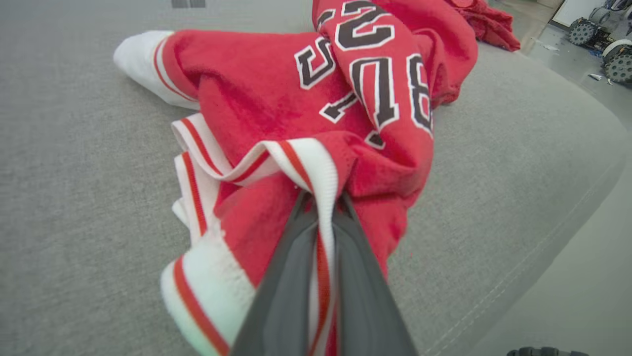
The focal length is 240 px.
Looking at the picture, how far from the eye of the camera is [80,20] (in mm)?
244

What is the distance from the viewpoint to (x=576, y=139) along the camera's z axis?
26.8 cm

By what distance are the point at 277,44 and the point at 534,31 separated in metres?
3.99

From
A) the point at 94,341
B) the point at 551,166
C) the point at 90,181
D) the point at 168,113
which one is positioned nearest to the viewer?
the point at 94,341

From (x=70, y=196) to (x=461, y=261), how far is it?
23.0 centimetres

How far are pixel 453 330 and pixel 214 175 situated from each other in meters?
0.15

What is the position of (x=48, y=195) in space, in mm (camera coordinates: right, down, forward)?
(-140, 13, 119)

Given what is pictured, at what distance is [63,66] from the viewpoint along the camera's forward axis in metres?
0.18

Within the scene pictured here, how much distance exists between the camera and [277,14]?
1.083 ft

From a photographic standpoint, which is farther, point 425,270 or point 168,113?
point 168,113

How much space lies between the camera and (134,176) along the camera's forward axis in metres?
0.13

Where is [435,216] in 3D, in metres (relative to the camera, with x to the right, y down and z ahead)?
(0.082, 0.032, 0.164)

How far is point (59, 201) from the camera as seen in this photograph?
11.8 cm

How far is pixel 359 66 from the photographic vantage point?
0.454 feet

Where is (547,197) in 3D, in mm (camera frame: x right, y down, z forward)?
(206, 24, 204)

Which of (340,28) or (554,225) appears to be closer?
(340,28)

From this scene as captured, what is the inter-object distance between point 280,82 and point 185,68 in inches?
1.96

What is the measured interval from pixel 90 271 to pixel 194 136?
3.11 inches

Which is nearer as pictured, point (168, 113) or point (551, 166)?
point (168, 113)

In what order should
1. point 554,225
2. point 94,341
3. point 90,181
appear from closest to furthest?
point 94,341, point 90,181, point 554,225

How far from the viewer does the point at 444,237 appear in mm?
157

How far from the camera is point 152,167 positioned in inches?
5.48

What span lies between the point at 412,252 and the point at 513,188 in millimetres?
125
